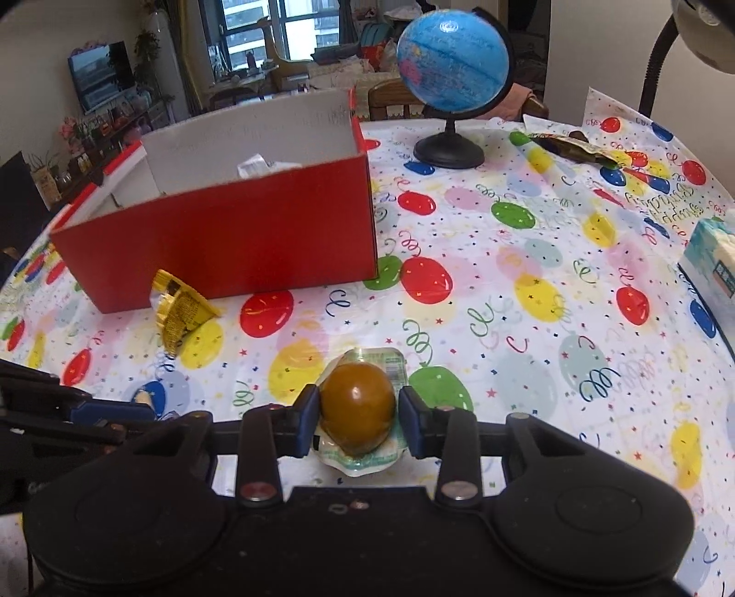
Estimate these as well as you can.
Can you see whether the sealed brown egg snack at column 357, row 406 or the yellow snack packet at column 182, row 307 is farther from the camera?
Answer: yellow snack packet
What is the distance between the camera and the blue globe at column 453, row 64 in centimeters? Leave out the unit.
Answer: 28.1
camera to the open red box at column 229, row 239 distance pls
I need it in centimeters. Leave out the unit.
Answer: 22.4
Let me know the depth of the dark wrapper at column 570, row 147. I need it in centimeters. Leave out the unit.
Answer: 40.6
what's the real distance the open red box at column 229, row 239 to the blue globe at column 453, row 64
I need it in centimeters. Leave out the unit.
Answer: 28.8
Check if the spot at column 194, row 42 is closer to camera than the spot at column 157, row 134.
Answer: No
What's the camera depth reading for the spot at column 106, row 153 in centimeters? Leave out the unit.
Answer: 227.0
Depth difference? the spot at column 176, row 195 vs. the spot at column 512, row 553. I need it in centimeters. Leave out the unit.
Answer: 14.8
